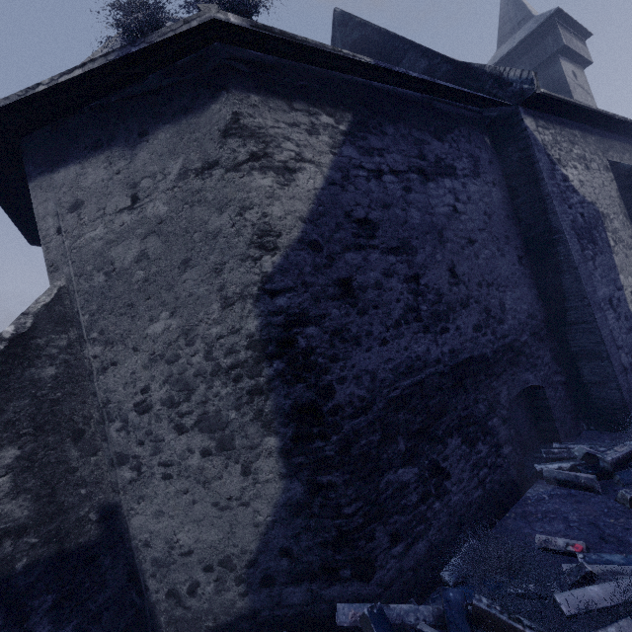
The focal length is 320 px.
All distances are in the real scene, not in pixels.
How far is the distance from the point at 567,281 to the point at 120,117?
8.30 meters

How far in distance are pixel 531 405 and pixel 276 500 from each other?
5.59 meters

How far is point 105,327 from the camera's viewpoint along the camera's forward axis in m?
4.24

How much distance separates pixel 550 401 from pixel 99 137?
8.84m

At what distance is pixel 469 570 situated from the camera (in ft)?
12.3

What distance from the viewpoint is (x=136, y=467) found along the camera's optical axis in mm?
4082

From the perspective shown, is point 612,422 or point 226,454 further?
point 612,422

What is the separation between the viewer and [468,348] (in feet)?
17.0

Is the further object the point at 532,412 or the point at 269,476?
the point at 532,412

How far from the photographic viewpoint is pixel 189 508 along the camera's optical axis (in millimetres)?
3926

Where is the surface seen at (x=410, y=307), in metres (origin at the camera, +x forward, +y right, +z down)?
(4.70, 1.40, -0.12)

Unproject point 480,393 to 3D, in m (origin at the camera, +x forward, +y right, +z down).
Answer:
(5.11, 2.66, 1.25)

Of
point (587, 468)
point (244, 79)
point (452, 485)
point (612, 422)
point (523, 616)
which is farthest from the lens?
point (612, 422)

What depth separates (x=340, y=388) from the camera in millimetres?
3834

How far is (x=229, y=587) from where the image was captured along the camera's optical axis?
12.4 ft

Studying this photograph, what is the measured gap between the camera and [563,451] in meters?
5.79

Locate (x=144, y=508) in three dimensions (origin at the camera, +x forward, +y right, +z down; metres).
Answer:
(4.04, -2.19, 2.46)

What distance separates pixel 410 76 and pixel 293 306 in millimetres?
4320

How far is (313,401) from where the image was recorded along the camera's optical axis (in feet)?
12.0

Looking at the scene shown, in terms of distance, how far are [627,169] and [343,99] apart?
8437 mm

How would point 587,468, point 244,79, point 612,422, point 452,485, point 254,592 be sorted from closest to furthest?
point 254,592 < point 244,79 < point 452,485 < point 587,468 < point 612,422

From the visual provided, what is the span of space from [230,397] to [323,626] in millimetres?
2767

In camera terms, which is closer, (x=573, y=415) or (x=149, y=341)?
(x=149, y=341)
